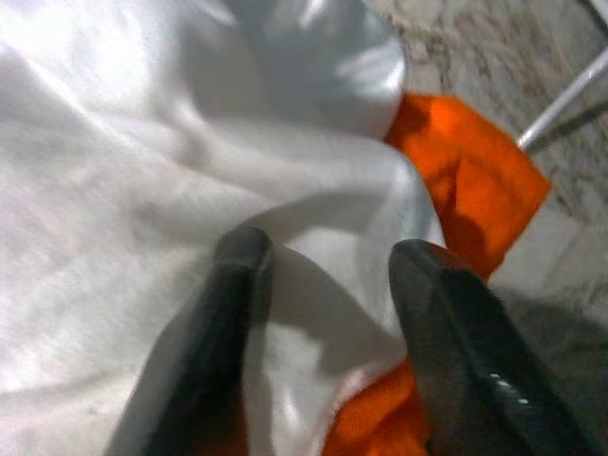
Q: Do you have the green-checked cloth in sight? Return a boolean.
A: False
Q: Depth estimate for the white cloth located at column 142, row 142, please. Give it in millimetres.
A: Estimated at 89 mm.
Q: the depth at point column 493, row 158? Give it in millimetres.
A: It's roughly 165 mm from the lens.
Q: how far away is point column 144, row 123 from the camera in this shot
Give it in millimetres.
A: I'd say 88 mm.
